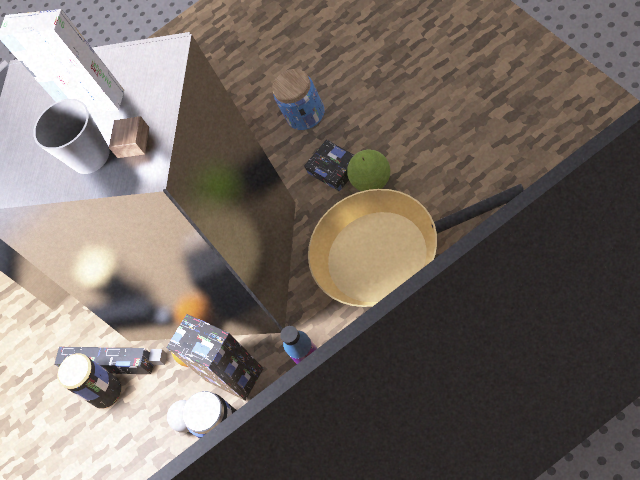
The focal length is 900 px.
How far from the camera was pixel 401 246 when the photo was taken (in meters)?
1.656

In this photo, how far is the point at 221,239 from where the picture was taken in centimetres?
139.6

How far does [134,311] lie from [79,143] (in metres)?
0.468

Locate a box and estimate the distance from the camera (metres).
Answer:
(112, 358), 1.672 metres

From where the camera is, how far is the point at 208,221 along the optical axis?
135.3 centimetres

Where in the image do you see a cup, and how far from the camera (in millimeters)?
(67,127), 1274 millimeters

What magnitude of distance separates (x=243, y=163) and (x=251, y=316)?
0.274m

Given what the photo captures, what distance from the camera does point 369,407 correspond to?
1271 mm

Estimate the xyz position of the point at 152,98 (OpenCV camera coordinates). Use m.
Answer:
(-0.244, -0.206, 1.310)

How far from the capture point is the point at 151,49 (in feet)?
4.458

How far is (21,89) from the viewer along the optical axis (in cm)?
140.1

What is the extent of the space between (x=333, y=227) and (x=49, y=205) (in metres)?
0.589

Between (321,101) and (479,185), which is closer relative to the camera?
(479,185)

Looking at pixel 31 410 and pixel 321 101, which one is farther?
pixel 321 101

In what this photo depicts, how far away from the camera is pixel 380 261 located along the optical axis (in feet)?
5.426

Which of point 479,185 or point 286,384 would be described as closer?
point 286,384

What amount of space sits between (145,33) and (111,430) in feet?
6.043

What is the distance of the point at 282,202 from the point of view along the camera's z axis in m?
1.697

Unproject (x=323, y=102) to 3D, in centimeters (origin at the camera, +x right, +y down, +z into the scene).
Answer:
(0.7, -28.6, 187.4)
